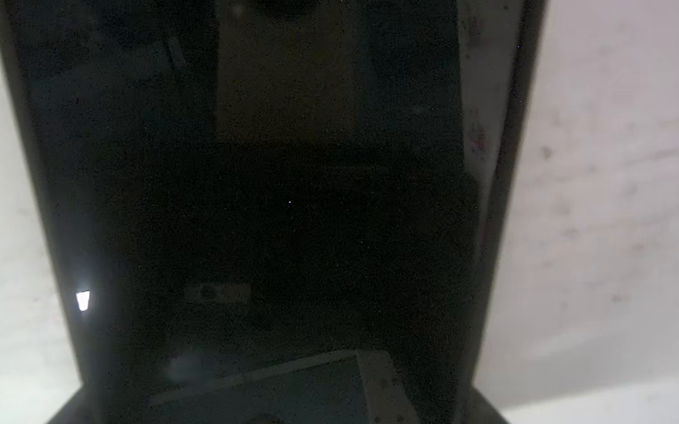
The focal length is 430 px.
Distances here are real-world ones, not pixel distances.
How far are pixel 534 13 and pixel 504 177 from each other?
26 millimetres

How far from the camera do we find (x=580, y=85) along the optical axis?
3.02 inches

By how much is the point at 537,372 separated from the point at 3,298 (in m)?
0.116

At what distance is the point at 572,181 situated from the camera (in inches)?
3.34

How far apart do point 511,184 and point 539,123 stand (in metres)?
0.011

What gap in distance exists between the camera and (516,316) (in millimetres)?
98

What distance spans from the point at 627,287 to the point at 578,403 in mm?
29

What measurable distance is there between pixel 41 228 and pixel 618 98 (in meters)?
0.106

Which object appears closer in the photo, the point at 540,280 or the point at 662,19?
the point at 662,19

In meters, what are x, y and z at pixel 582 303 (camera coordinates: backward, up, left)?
(-0.098, -0.016, -0.047)

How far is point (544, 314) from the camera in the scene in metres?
0.098

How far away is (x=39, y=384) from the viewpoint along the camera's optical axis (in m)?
0.095

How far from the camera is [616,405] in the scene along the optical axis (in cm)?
11.1

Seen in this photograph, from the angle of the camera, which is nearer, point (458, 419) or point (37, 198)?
point (37, 198)

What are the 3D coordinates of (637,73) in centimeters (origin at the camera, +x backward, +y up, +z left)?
(-7.7, 2.1, -4.7)

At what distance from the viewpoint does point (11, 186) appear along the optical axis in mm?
73

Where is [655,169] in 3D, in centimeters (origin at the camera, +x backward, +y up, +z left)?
(-8.5, 0.8, -5.4)

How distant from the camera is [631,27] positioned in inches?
2.88

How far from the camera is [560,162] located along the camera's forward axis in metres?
0.083
